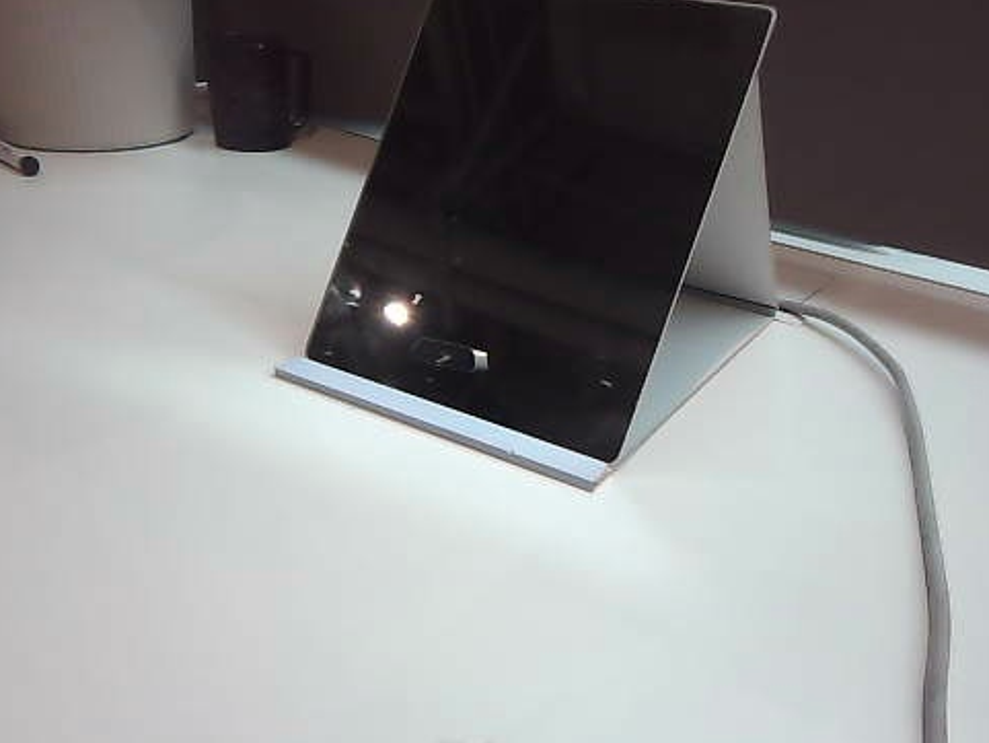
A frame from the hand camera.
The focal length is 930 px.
> How much jaw opening does the dark mug require?
(a) 313 mm
(b) 89 mm
(c) 167 mm
(b)
> Tell me how far into the scene the pen sits, measured from the camera.
(a) 797 mm
(b) 393 mm
(c) 1619 mm
(a)
> Find the distance between the pen at (1, 153) and the dark mug at (258, 89).
(a) 226 mm
(b) 22 mm
(c) 104 mm
(d) 48 mm
(a)
> Compare the depth of the white bin and the white tabletop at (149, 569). Which is farther?
(a) the white tabletop
(b) the white bin
(b)
